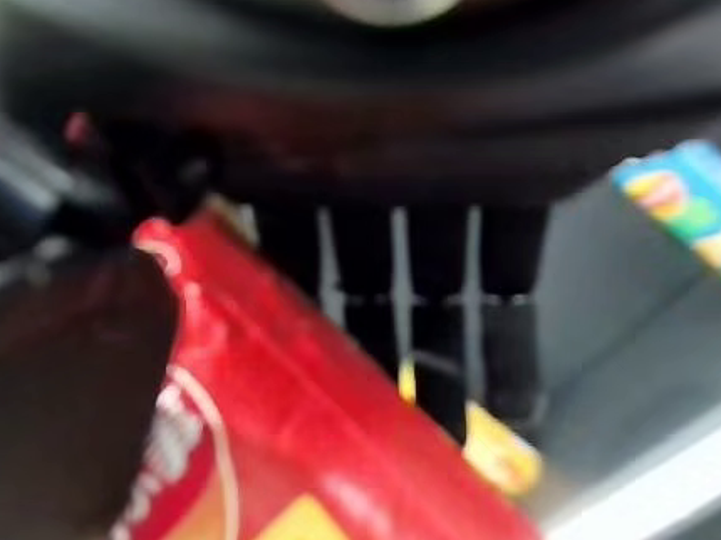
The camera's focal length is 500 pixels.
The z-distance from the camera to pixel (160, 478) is 8.7 cm.
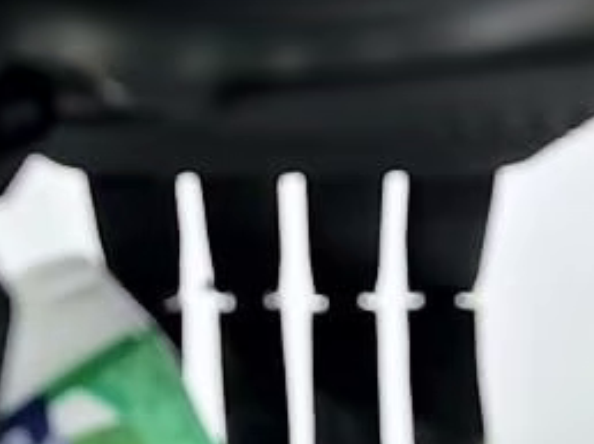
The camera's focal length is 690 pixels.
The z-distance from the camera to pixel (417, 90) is 6.5 cm.
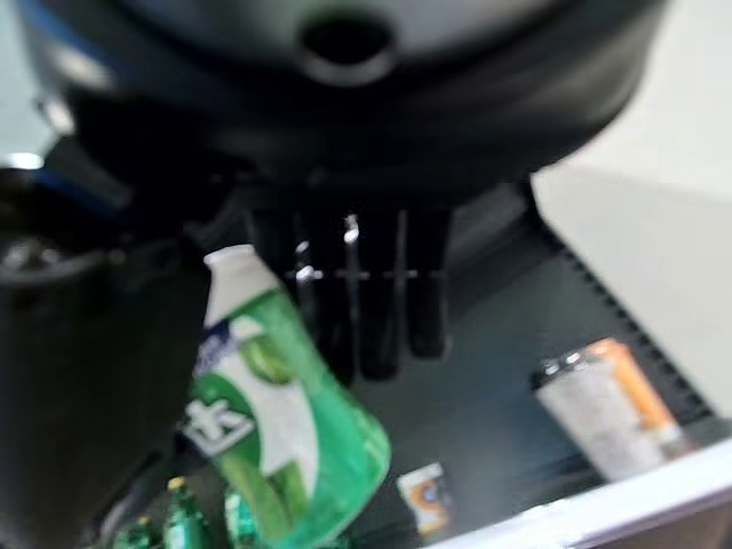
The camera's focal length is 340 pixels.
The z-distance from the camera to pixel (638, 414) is 33.0 cm.
